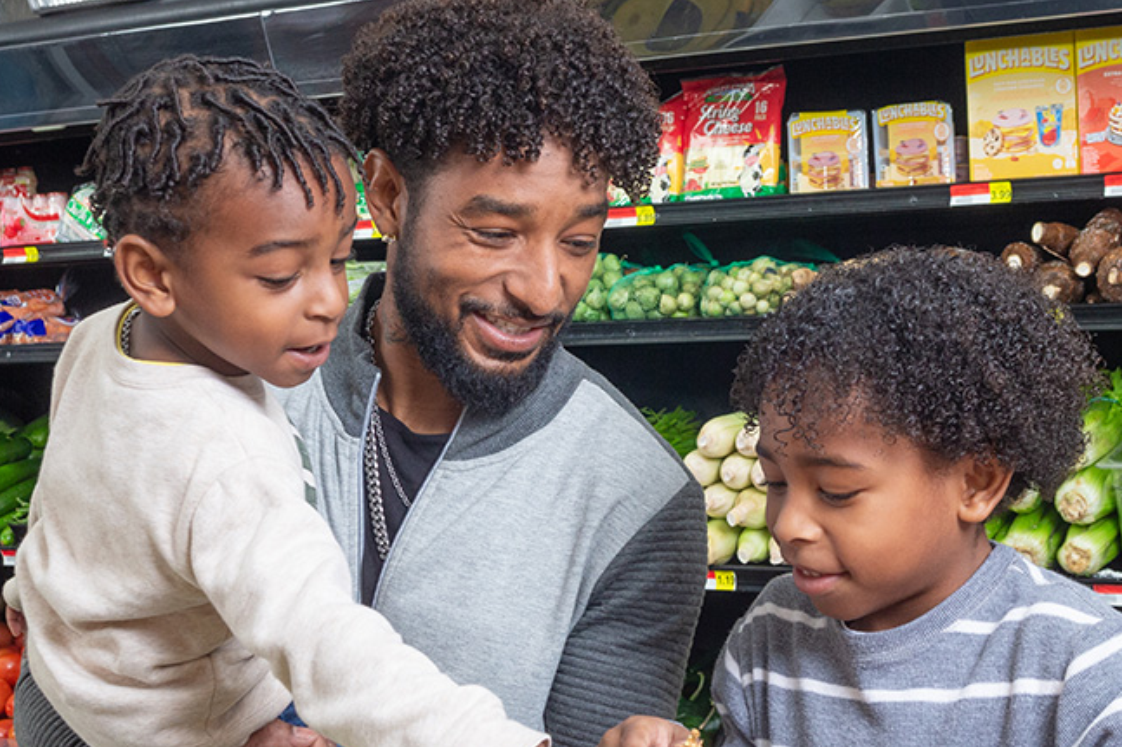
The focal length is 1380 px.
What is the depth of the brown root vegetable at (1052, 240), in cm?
295.9
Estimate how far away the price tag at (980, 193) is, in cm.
281.2
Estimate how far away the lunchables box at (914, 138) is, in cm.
296.5
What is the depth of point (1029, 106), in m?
2.838
